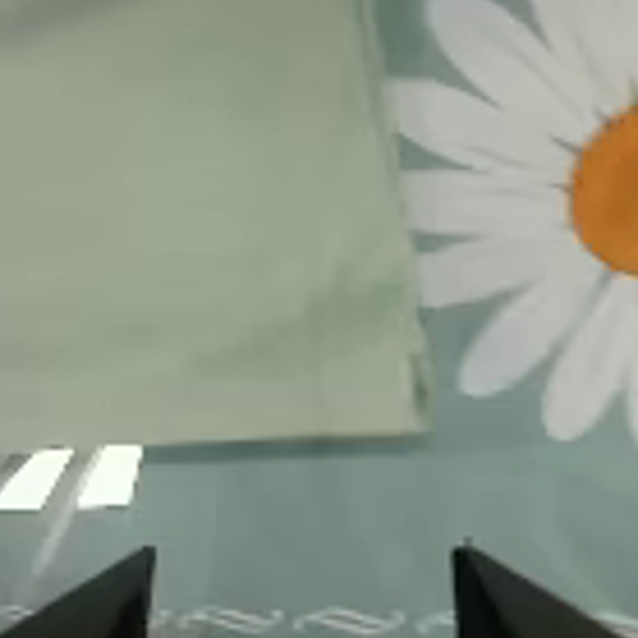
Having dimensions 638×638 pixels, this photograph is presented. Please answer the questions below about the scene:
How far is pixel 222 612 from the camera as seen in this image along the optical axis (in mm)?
288

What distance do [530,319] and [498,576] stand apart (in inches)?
2.50

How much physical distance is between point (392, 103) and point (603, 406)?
0.259 ft

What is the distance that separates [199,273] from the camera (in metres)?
0.239

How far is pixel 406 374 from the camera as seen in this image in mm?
236

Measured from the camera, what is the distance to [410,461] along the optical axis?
0.810ft

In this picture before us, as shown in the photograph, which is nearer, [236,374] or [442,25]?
[442,25]

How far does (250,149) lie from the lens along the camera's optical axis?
0.728 feet

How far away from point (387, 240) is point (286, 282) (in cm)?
2.6

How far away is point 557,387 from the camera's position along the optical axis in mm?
228

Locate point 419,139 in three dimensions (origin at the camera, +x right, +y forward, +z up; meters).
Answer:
(0.020, 0.211, 0.035)

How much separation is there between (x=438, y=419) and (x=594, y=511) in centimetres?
4.2

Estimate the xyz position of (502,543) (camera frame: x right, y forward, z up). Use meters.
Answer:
(0.044, 0.252, -0.054)

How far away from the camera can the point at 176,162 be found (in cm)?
22.8

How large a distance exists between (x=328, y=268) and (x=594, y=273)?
56 mm

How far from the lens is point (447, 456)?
244 mm

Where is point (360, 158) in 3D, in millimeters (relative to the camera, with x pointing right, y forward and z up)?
(8, 216, 33)

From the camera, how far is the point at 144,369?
10.04 inches

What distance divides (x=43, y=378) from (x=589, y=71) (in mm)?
150
